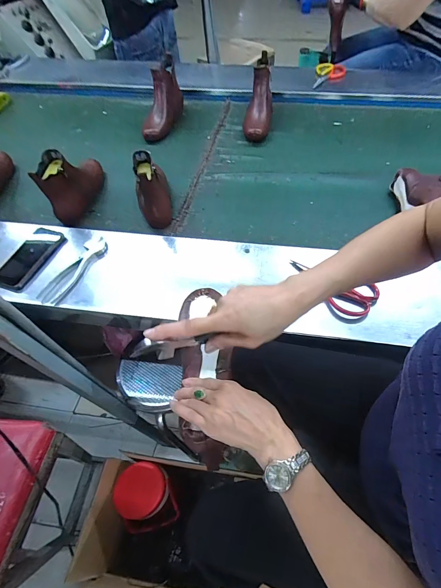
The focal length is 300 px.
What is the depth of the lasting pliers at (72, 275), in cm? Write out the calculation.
Edges: (104, 239), (44, 304)
Actual size across the line of sight ≈ 19.8 cm
Size in the image = √((104 - 44)² + (304 - 239)²) = 88 px
Distance = focal length · actual size / size in the image = 300 · 19.8 / 88 = 67.5 cm
